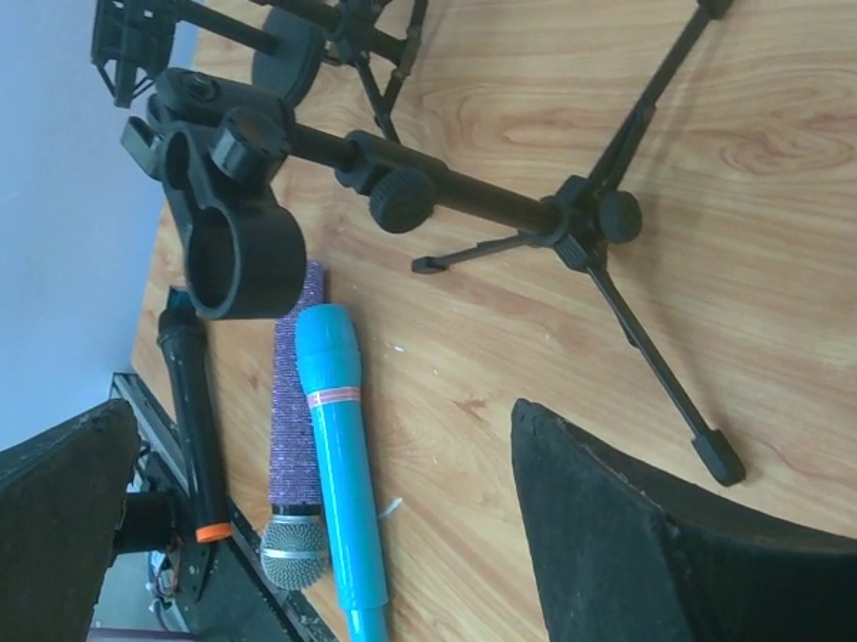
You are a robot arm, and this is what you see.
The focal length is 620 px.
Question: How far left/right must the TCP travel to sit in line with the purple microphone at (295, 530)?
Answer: Left by 1.0 inches.

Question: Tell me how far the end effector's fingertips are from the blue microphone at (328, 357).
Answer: 10.6 inches.

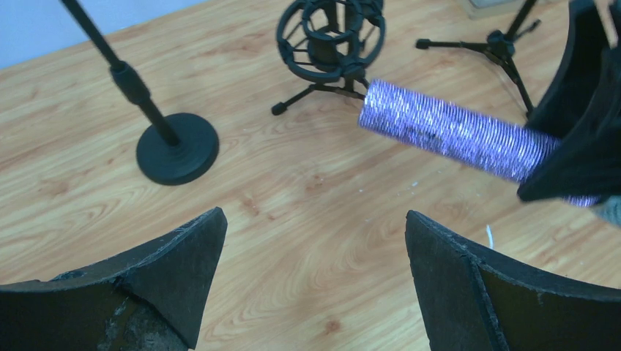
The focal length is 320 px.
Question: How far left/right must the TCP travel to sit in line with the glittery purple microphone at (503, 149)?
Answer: Right by 5.2 inches.

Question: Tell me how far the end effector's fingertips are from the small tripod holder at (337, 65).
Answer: 6.8 inches.

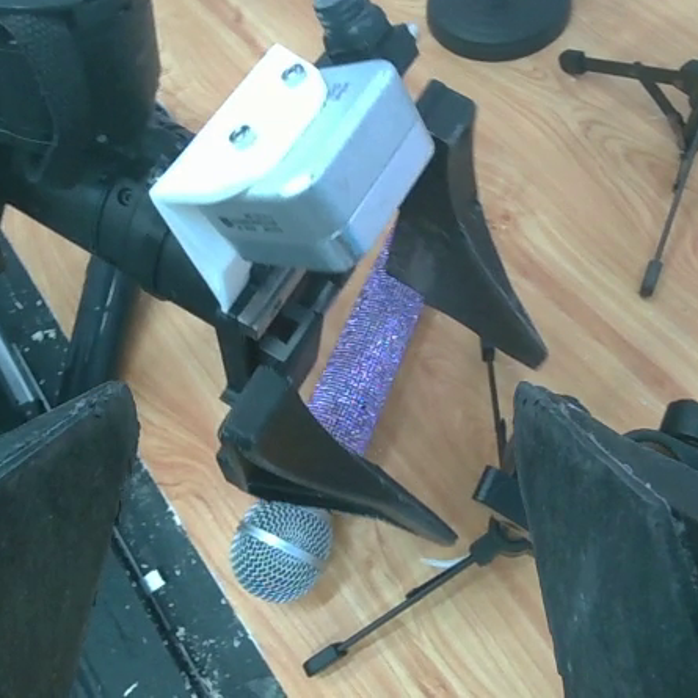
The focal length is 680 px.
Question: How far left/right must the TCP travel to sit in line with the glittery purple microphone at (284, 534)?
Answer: Left by 0.9 inches.

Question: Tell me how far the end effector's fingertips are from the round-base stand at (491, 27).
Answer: 17.2 inches.

